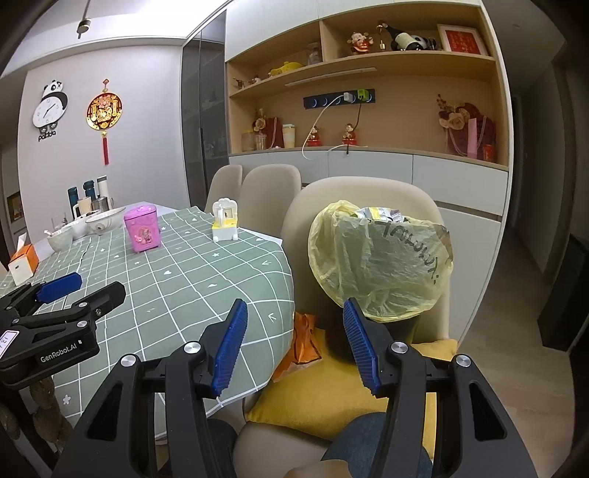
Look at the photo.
Measured from the camera, the closer of the surface at [316, 126] and the surface at [367, 260] is the surface at [367, 260].
The distance from the camera to the surface at [169, 321] is twenty-three centimetres.
Measured in 3D, the distance from the surface at [306, 131] to the surface at [286, 387] is one hundred forty-four centimetres.
Between the surface at [286, 387] and the surface at [409, 74], the nearer to the camera turns out to be the surface at [286, 387].
The estimated depth of the surface at [306, 131] from the camera is one hundred thirty-seven centimetres.
The z-distance from the camera to the surface at [349, 68] is eighty-nine centimetres.
